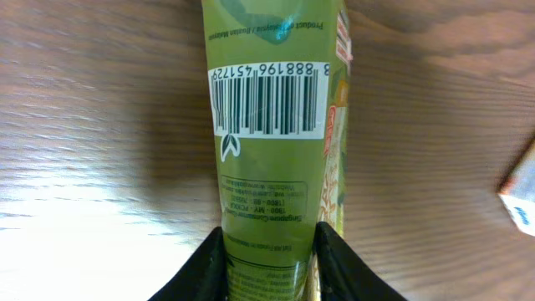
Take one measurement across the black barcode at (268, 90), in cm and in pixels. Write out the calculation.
Real span ≈ 2.0 cm
Edges: (268, 63), (268, 137)
Span in pixels = 137 - 63 = 74 px
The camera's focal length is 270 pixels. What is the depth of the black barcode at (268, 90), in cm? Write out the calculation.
Distance = focal length * real span / span in pixels = 270 * 2.0 / 74 = 7.3 cm
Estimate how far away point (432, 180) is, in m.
0.179
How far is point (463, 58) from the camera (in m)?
0.176
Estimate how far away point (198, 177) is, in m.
0.124
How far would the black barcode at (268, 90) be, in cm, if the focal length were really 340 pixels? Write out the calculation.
Distance = focal length * real span / span in pixels = 340 * 2.0 / 74 = 9.2 cm
